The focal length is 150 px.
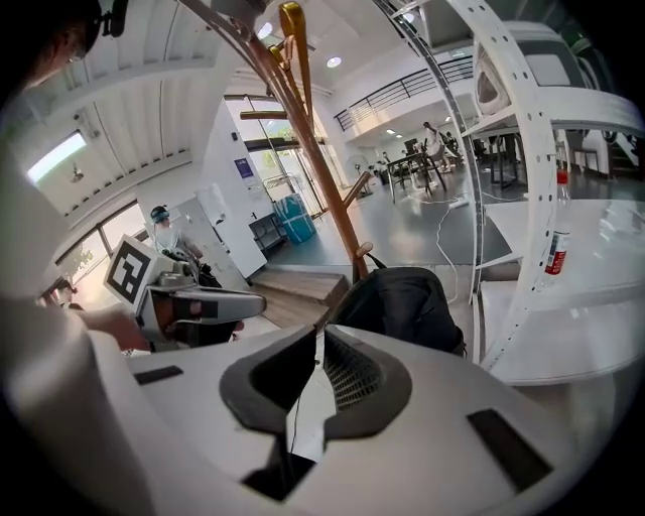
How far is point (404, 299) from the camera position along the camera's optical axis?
27.9 centimetres

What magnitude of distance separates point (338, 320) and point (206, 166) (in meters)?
3.653

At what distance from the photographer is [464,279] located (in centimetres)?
76.7

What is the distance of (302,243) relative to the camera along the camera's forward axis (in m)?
2.867

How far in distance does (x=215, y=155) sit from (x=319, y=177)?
12.077ft

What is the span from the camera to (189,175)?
7.005ft

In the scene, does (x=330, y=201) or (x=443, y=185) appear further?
(x=443, y=185)

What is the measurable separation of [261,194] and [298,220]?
1261 mm

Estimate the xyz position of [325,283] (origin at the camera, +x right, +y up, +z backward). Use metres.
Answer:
(0.021, -0.296, -1.496)

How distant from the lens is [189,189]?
2.129 meters

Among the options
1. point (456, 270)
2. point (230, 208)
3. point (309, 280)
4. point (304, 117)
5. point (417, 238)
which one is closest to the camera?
point (304, 117)

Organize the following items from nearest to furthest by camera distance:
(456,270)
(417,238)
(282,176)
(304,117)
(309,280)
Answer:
(304,117), (456,270), (417,238), (309,280), (282,176)

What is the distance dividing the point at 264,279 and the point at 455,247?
2408 millimetres

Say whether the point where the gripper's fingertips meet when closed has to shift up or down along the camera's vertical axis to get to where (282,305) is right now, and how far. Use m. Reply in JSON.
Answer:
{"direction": "down", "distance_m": 0.535}

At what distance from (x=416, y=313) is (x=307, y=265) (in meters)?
1.640

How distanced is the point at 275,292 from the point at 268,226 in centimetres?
182.2

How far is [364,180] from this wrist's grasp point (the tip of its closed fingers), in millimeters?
300

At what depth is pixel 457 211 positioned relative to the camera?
1332 mm

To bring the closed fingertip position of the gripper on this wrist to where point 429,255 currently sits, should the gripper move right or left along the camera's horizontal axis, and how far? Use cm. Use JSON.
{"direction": "right", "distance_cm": 80.6}

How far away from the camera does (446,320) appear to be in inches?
9.89

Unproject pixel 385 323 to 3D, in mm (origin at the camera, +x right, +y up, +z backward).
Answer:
(135, -149, -298)

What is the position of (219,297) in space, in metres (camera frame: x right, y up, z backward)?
(-0.106, -0.045, -0.135)

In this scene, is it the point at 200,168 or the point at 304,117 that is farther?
the point at 200,168

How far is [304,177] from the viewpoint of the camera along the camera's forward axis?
4476 mm

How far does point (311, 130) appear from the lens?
0.246m

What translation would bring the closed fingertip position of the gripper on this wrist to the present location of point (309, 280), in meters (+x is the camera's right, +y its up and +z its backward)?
(-0.139, -0.247, -1.578)
